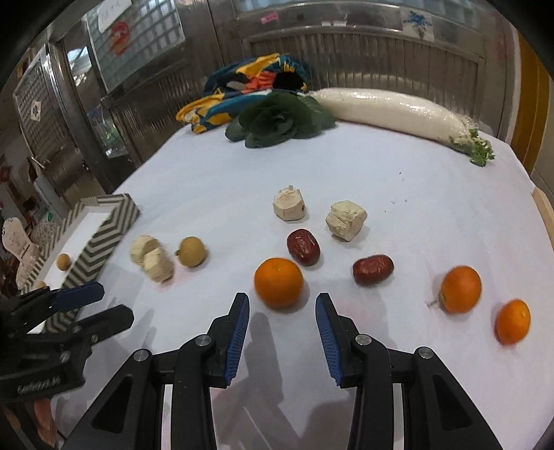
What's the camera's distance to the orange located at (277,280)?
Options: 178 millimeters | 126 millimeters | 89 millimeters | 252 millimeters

126 millimeters

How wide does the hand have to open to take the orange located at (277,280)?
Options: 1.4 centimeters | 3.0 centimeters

3.0 centimeters

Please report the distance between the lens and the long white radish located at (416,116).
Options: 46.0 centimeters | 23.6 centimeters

23.6 centimeters

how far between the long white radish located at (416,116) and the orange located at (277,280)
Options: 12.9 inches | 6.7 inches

12.9 inches

